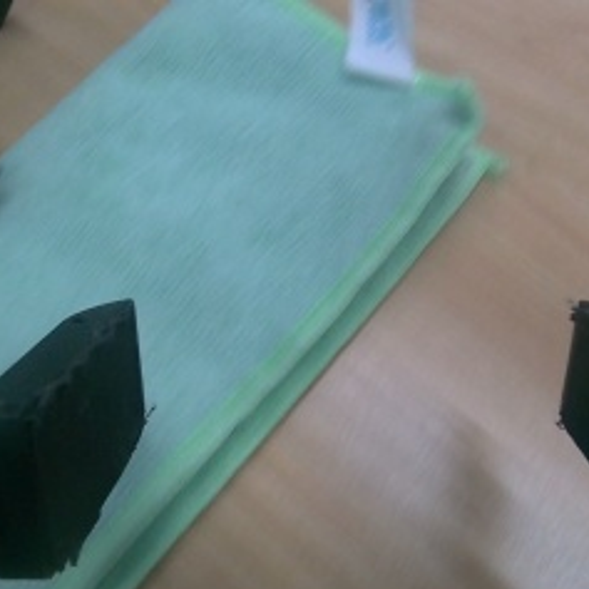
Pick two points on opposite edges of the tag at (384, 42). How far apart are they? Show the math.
Physical size ≈ 2.3 cm
Opposite edges: (349, 42), (411, 42)
Size in the image = 411 - 349 = 62 px
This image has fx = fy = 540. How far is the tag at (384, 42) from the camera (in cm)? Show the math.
Depth = focal length · physical size / size in the image = 540 · 2.3 / 62 = 20.0 cm
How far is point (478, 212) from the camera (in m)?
0.163
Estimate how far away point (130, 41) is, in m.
0.198
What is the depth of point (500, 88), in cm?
18.6
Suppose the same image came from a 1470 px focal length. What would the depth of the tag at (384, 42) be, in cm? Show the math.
Depth = focal length · physical size / size in the image = 1470 · 2.3 / 62 = 54.5 cm
